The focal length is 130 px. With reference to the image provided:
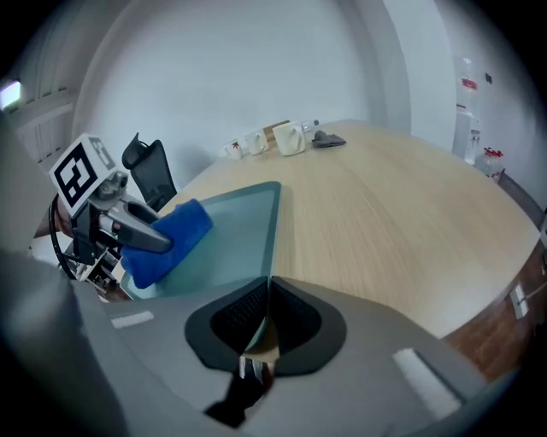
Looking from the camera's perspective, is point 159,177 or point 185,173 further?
point 185,173

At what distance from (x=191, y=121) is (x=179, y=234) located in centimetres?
104.6

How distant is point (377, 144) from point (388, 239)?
316 mm

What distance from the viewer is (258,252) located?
0.141m

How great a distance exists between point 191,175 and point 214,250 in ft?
3.764

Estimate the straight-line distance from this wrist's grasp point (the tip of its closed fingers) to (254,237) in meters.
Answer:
0.062

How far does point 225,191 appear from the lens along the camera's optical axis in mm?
314

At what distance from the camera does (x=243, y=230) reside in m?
0.179

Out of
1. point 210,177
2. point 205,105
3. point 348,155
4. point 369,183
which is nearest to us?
point 369,183

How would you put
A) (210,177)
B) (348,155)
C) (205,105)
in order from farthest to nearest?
(205,105)
(210,177)
(348,155)

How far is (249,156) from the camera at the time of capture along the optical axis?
54.0 cm

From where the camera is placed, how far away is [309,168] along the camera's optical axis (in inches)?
10.30

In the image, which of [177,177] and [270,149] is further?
[177,177]

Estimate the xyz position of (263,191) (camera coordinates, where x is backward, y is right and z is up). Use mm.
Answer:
(-247, -19, 48)

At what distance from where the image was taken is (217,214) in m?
0.240

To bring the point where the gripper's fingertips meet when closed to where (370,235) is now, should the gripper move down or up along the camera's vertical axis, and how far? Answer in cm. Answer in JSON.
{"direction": "up", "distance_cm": 3.3}

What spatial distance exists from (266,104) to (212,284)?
0.966 m

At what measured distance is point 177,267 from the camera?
164 mm

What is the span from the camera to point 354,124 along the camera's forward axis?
516 millimetres

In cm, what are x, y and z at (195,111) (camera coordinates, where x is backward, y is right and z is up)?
(-69.1, -56.3, 75.8)

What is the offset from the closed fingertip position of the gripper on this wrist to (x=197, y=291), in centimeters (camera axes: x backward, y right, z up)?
(-2.4, -8.6, -4.0)

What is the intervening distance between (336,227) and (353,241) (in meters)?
0.025

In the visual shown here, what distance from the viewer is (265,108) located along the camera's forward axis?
694 mm

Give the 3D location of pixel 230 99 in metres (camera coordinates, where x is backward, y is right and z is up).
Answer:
(-0.652, -0.282, 0.771)

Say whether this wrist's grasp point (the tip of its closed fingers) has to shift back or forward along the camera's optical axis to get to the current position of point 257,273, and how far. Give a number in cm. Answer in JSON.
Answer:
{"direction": "forward", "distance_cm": 2.6}

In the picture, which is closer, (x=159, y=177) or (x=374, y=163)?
(x=374, y=163)

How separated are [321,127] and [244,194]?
0.662 meters
